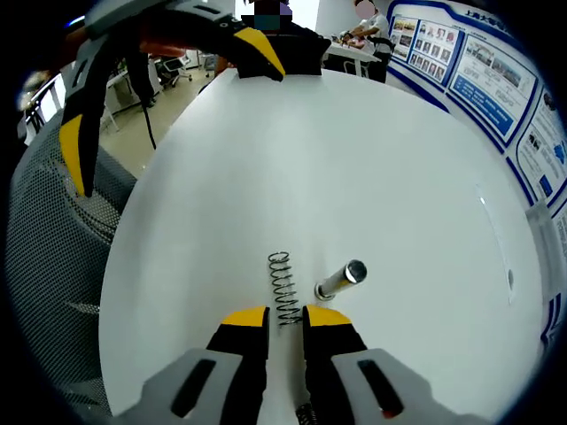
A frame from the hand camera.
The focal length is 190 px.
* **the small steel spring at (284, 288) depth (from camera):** 13.0 cm
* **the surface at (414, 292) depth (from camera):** 13.0 cm
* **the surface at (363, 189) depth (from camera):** 18.6 cm
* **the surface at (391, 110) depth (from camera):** 32.6 cm
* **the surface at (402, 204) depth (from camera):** 18.0 cm
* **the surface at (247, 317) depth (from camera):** 8.8 cm
